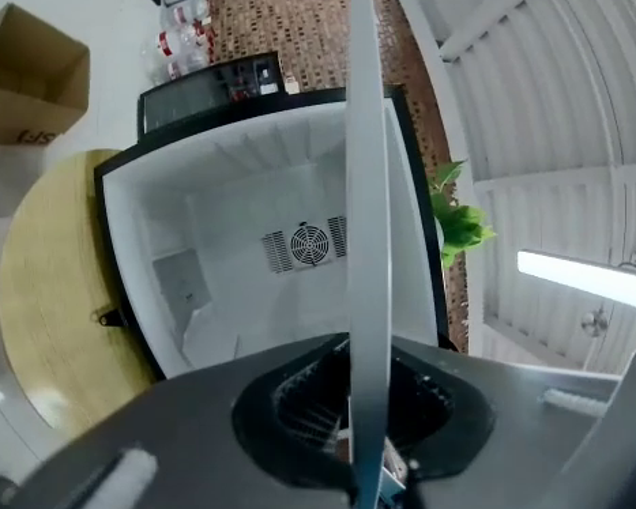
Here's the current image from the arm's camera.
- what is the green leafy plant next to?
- the open white-lined box with black edges
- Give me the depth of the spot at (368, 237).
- About 72 mm
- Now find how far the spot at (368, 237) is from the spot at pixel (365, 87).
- About 65 mm
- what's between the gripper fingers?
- A long, thin, pale grey panel or bar seen edge-on.
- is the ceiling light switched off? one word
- No
